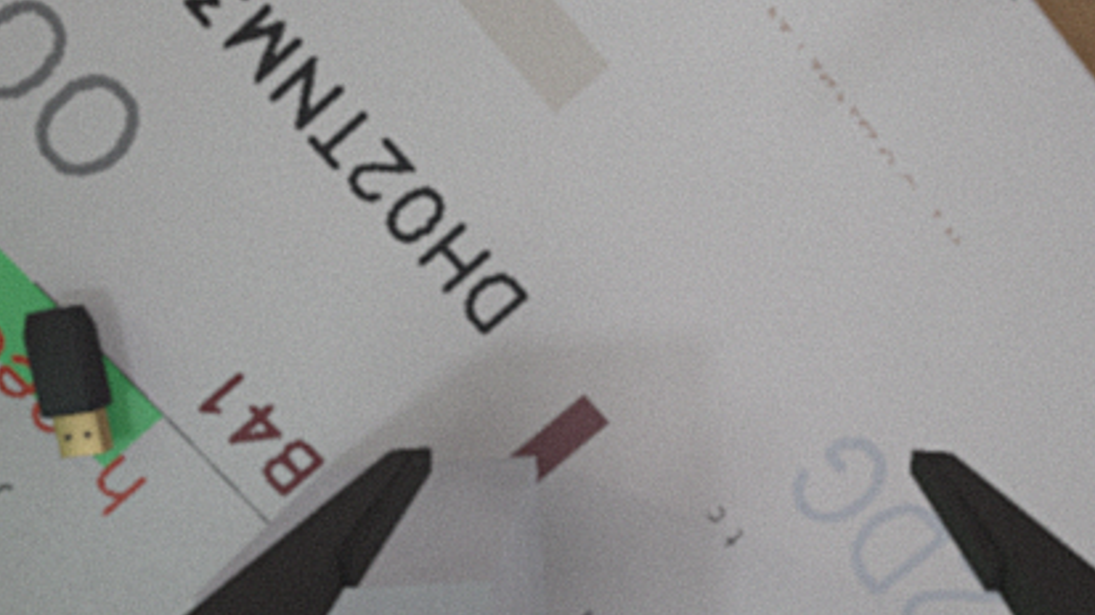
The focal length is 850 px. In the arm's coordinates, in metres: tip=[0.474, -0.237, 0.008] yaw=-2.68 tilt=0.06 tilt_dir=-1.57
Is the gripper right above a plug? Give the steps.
Plug: at (70, 377)
Going straight down, the gripper lands at: (660, 317)
Offset right in the image ≈ -0.158 m
Offset up in the image ≈ -0.014 m
Image right, in the arm's axes = (cos(yaw), sin(yaw)) = (cos(-2.68), sin(-2.68)) = (-0.895, -0.445)
Image up, in the arm's axes = (-sin(yaw), cos(yaw)) = (0.445, -0.895)
Move = offset right · image right + offset up · image up = -0.158 · (-0.895, -0.445) + (-0.014) · (0.445, -0.895) = (0.135, 0.083) m
Target = tip + move = (0.474, -0.237) + (0.135, 0.083) = (0.609, -0.154) m
Length of the move = √(0.135² + 0.083²) = 0.158 m
Lined up (within 0.02 m)? 0.158 ≥ 0.02, so no
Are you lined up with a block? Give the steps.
Block: at (428, 613)
Going straight down, the gripper lands at: (660, 317)
Offset right in the image ≈ -0.048 m
Offset up in the image ≈ -0.047 m
Image right, in the arm's axes = (cos(yaw), sin(yaw)) = (cos(-2.68), sin(-2.68)) = (-0.895, -0.445)
Image up, in the arm's axes = (-sin(yaw), cos(yaw)) = (0.445, -0.895)
Move = offset right · image right + offset up · image up = -0.048 · (-0.895, -0.445) + (-0.047) · (0.445, -0.895) = (0.022, 0.063) m
Target = tip + move = (0.474, -0.237) + (0.022, 0.063) = (0.496, -0.174) m
Length of the move = √(0.022² + 0.063²) = 0.067 m
Lined up (within 0.02 m)? 0.067 ≥ 0.02, so no
